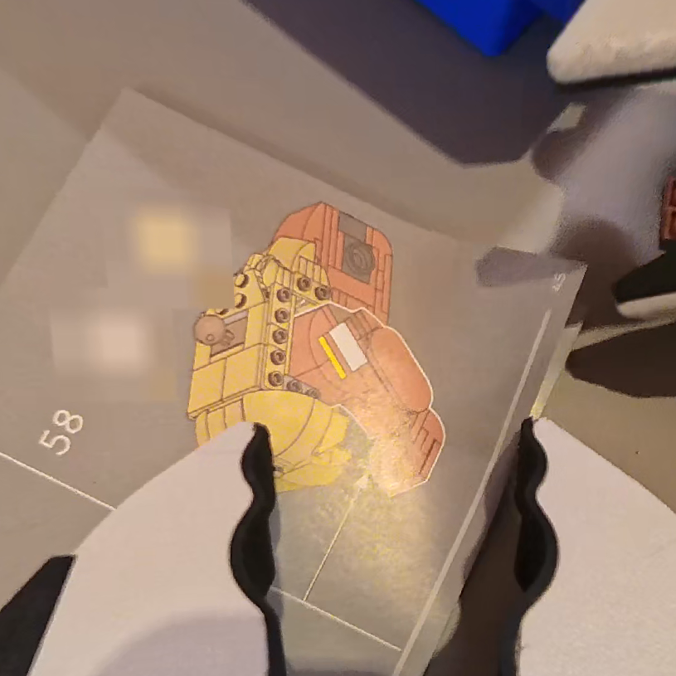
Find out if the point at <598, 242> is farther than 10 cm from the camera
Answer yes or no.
Yes
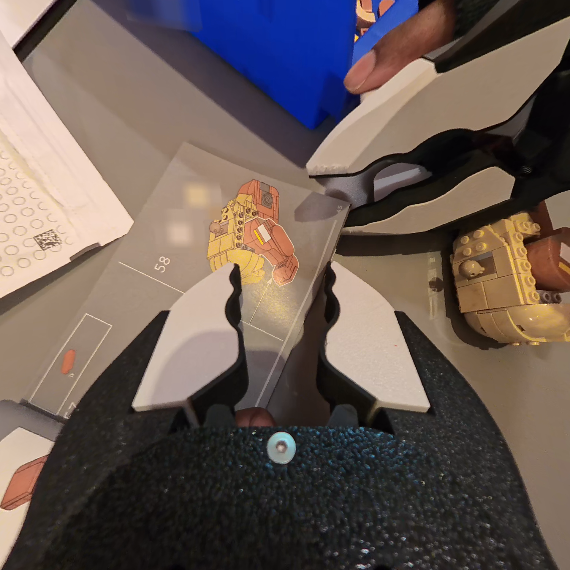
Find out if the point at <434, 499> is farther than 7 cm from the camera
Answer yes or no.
No
